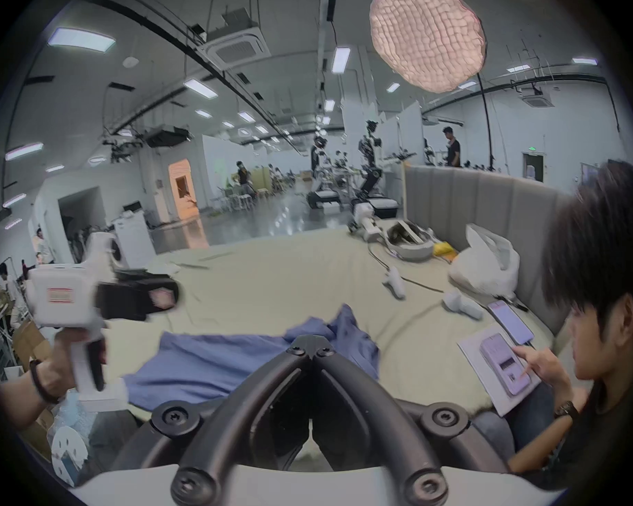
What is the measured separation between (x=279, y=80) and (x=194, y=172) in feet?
16.052

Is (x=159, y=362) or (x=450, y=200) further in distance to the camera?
(x=450, y=200)

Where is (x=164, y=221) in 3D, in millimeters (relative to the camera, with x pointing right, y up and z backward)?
(-5951, 1244, -6090)

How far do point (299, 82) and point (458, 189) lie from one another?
8.249 metres

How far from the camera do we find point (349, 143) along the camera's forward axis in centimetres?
539.1

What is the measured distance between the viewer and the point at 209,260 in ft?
3.222

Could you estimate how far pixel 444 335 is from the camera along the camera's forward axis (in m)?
0.381

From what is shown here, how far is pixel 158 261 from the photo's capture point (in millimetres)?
1107

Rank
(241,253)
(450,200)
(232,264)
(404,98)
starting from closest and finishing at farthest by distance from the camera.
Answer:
(450,200)
(232,264)
(241,253)
(404,98)

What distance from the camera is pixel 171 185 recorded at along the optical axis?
19.667ft

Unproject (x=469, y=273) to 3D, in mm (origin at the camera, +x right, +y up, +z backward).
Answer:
(481, -66, -495)

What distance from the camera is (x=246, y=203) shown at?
19.041ft

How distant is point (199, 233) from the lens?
3858 millimetres

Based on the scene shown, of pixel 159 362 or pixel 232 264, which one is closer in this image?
pixel 159 362

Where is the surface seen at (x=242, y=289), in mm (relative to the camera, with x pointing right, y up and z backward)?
(-273, -135, -684)

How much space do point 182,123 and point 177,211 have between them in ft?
11.462

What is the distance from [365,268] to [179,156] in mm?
8274

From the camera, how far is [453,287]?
530 millimetres

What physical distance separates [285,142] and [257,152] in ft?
3.874

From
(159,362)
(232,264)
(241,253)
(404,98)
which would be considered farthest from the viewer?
(404,98)

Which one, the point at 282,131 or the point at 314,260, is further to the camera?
the point at 282,131

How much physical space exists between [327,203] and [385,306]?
3502mm

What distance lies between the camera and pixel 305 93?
240.78 inches
